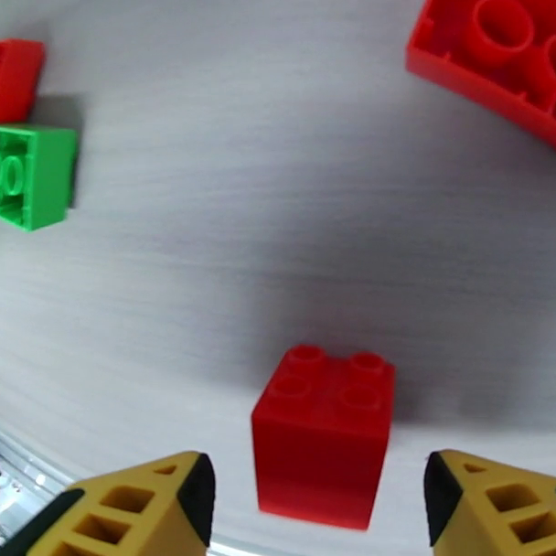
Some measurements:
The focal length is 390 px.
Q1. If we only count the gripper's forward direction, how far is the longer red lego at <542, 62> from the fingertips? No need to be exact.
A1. Around 0.01 m forward.

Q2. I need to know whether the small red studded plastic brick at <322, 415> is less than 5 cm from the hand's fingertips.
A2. yes

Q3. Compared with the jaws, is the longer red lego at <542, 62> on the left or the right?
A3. It's right for the longer red lego at <542, 62>.

